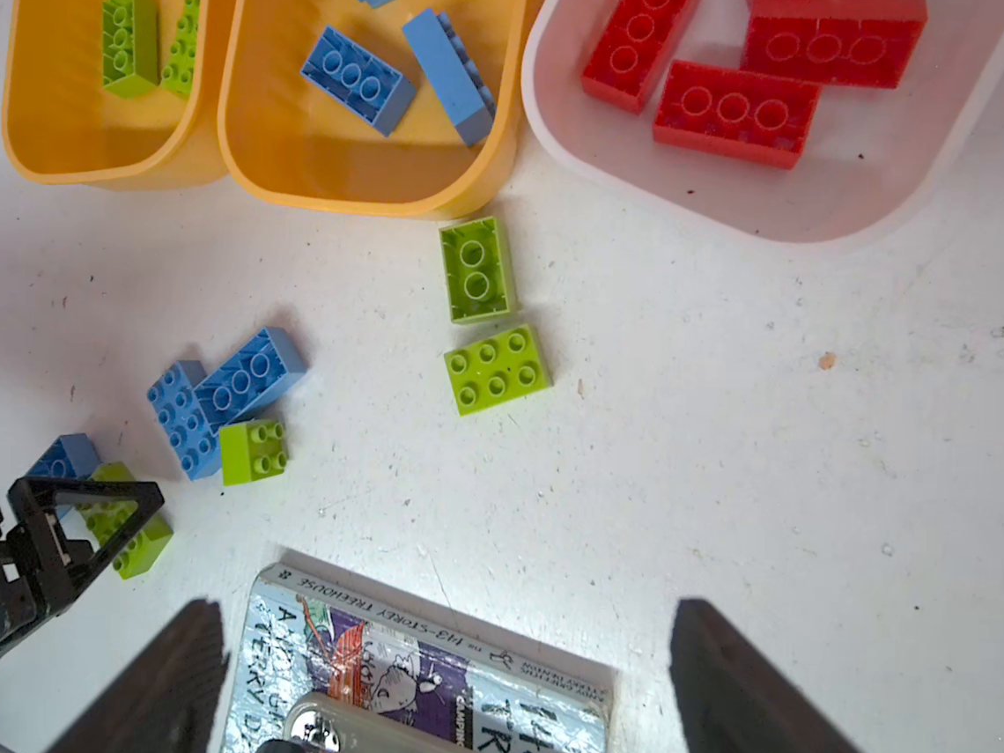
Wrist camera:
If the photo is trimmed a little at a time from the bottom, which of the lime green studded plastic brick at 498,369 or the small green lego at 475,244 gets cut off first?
the lime green studded plastic brick
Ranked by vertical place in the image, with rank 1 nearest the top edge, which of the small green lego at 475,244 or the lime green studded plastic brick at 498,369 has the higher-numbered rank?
the lime green studded plastic brick
